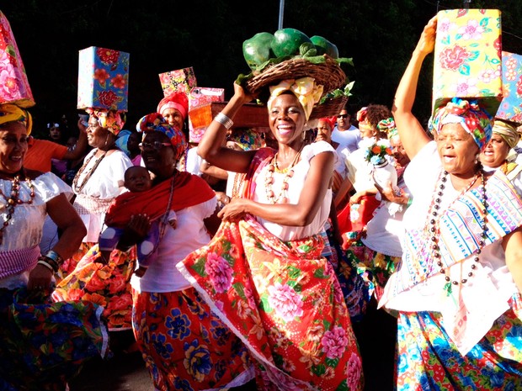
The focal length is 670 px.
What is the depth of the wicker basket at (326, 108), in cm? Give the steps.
Edges: (309, 119), (348, 98)
True size ≈ 28.6 cm
Size in the image = √((348 − 309)² + (119 − 98)²) = 44 px
Distance from the camera = focal length × true size / size in the image = 670 × 28.6 / 44 = 435.5 cm
